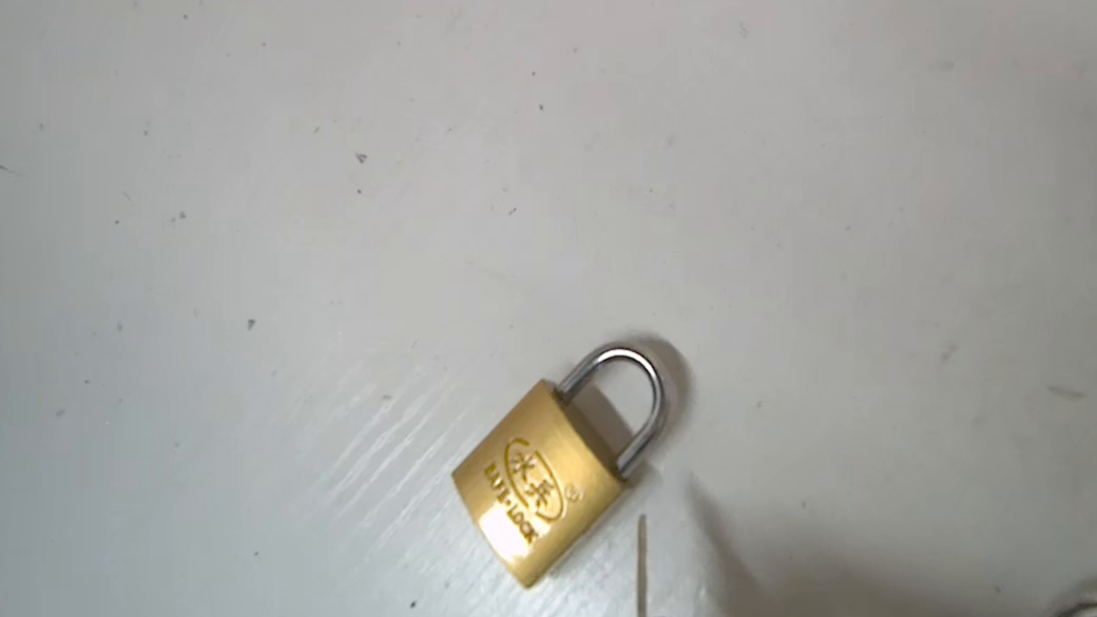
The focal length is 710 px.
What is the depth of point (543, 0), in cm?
16.5
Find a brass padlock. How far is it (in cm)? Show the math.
Position in the image: (535, 480)
Opposite edges: (485, 537), (652, 362)
Size in the image = sqrt((652 - 485)^2 + (537 - 362)^2) = 242 px
Physical size ≈ 4.2 cm
Distance from the camera = focal length * physical size / size in the image = 710 * 4.2 / 242 = 12.3 cm
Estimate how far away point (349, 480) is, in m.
0.149
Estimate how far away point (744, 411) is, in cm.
12.8
